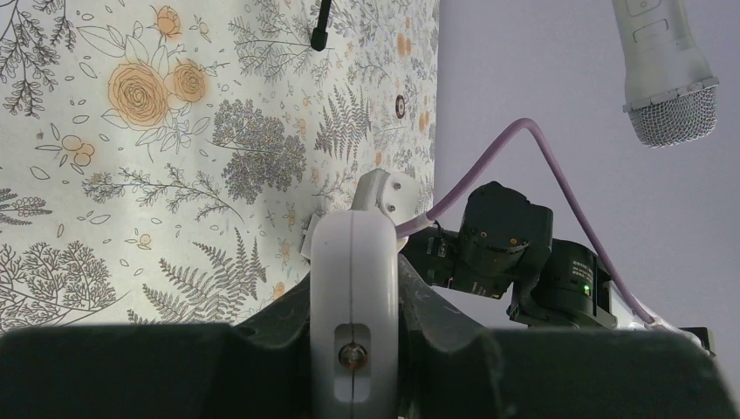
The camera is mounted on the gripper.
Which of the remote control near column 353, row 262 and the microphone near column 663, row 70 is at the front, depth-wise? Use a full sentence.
Between the remote control near column 353, row 262 and the microphone near column 663, row 70, the one more in the foreground is the remote control.
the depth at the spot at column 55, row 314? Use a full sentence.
The range from the camera to the spot at column 55, row 314 is 0.203 metres.
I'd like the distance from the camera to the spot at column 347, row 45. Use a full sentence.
From where the picture was taken, the spot at column 347, row 45 is about 0.470 metres away.
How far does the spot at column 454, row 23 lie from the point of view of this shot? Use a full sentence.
The spot at column 454, row 23 has a depth from the camera of 0.849 metres.
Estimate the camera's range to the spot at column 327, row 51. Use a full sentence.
The spot at column 327, row 51 sits 0.429 metres from the camera.
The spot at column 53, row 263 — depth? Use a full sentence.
Looking through the camera, the spot at column 53, row 263 is about 0.200 metres away.
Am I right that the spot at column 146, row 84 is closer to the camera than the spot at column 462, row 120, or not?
yep
